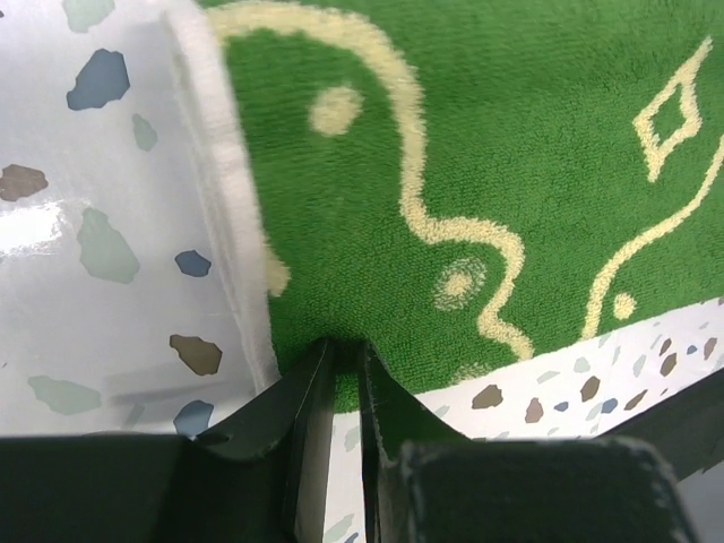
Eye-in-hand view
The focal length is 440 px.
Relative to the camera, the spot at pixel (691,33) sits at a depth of 14.0 cm.
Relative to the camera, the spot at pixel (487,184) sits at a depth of 13.7 cm.
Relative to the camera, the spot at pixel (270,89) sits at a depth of 10.1 cm.
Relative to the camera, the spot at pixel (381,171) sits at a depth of 12.2 cm.
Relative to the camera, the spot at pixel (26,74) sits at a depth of 9.2 cm.
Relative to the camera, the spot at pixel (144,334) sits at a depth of 12.7 cm.
